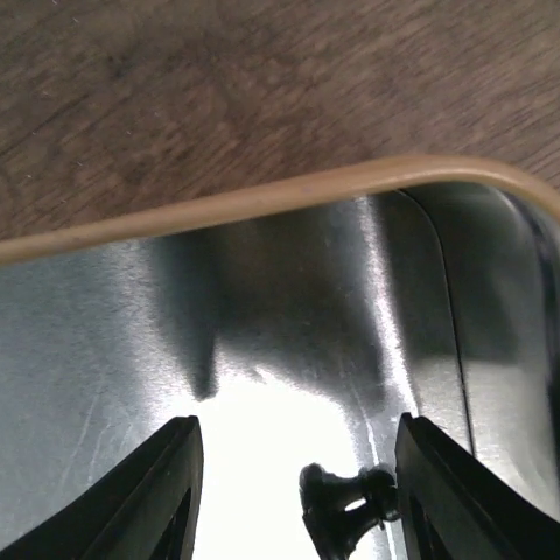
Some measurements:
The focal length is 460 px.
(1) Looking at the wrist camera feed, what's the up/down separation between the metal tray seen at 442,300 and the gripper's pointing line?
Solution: up 2.1 cm
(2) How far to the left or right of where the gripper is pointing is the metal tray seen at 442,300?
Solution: right 3.4 cm
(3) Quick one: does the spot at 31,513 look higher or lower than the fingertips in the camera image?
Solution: lower
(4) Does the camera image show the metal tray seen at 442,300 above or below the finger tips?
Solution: above
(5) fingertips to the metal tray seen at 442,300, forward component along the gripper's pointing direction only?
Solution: approximately 2.5 cm
